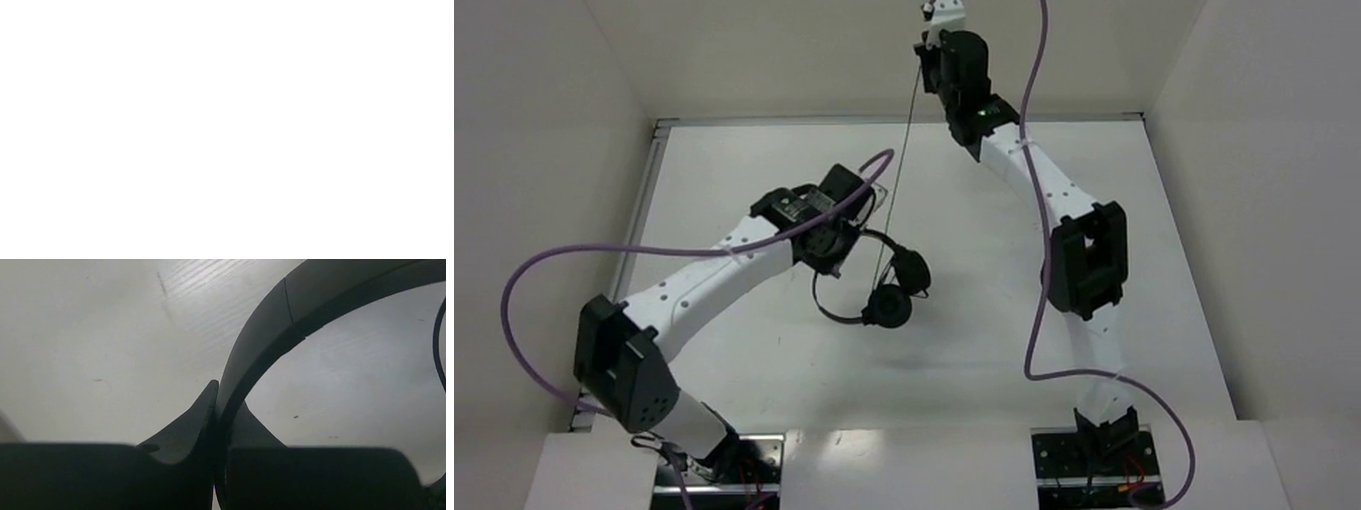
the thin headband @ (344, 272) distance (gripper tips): 3.6 inches
